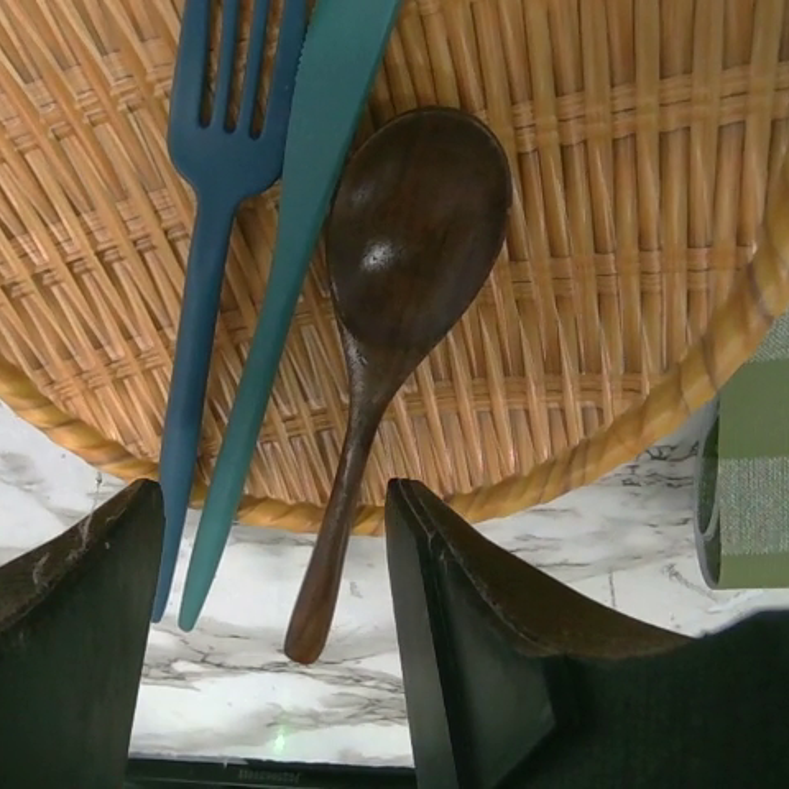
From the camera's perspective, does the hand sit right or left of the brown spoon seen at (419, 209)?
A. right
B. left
B
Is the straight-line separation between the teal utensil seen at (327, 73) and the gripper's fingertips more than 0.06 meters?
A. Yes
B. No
A
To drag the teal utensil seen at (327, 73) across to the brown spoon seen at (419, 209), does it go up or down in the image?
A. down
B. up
A
